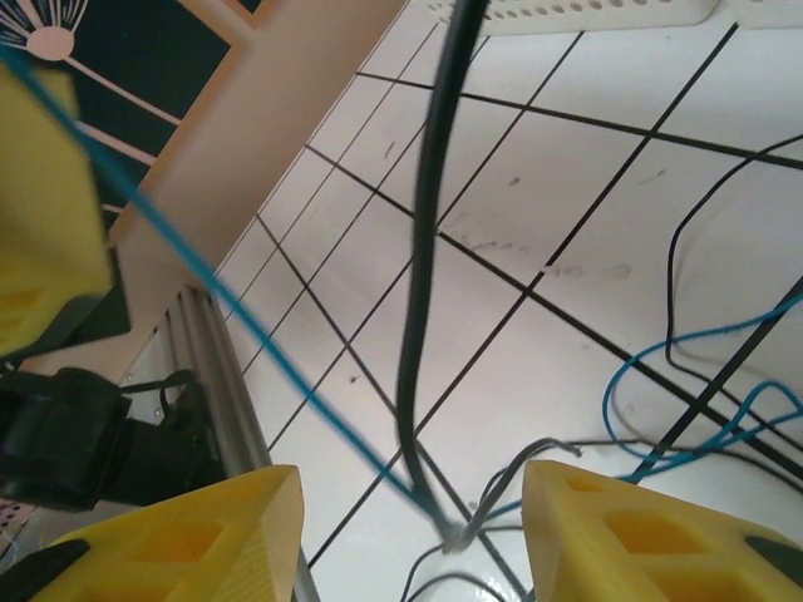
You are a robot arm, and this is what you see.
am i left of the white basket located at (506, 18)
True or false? True
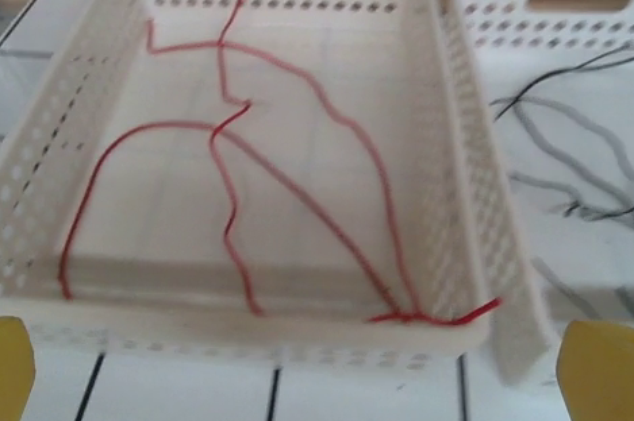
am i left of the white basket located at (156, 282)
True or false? False
